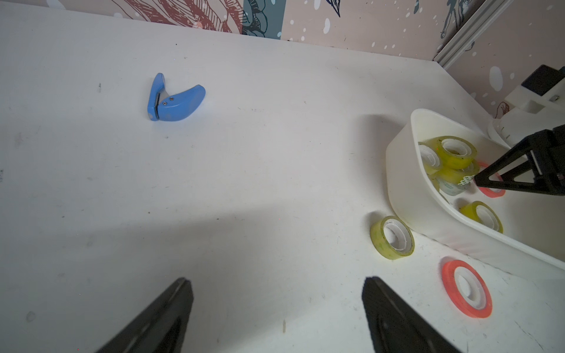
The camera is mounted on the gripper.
nearest to tool tip (the blue cutter at [167, 108] vs the red roll at [473, 303]) ... blue cutter
TCP to the white storage box at [438, 221] along tool axis (inches) ... 4
the white storage box at [438, 221] left-right relation to gripper ... right
